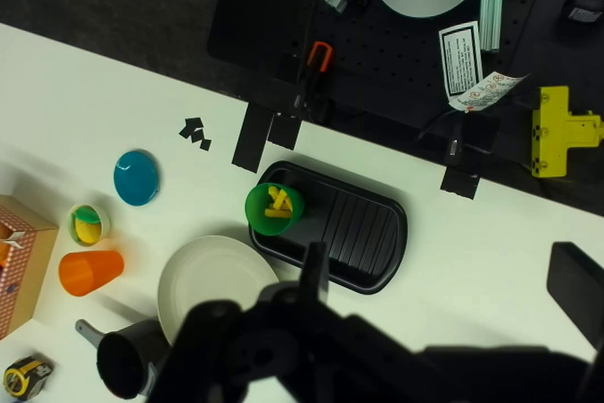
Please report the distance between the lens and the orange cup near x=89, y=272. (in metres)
0.701
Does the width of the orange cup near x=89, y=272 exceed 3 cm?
yes
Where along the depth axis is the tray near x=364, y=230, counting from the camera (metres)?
0.637
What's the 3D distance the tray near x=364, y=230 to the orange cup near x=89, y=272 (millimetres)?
478
